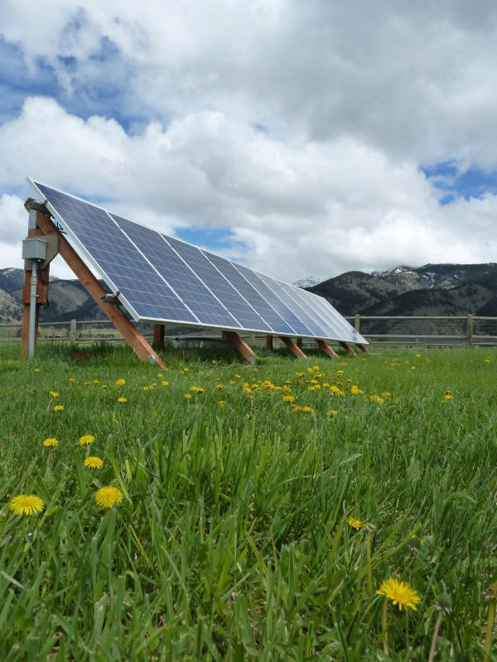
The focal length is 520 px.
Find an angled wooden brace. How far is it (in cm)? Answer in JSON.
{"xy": [98, 292], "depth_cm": 465.7}
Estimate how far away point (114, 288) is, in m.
4.279
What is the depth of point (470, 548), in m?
1.605
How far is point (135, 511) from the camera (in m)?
1.666
